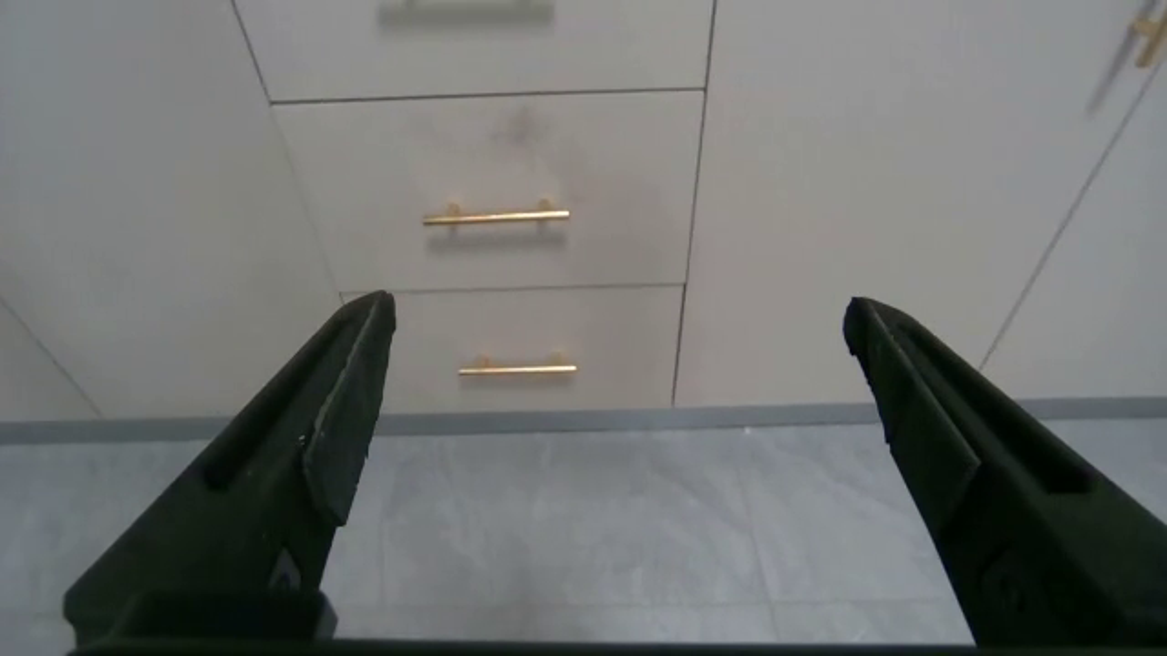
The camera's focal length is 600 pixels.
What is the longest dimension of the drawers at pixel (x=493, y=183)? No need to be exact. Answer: 36 cm
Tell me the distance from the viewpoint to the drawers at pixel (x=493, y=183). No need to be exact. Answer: 55 cm
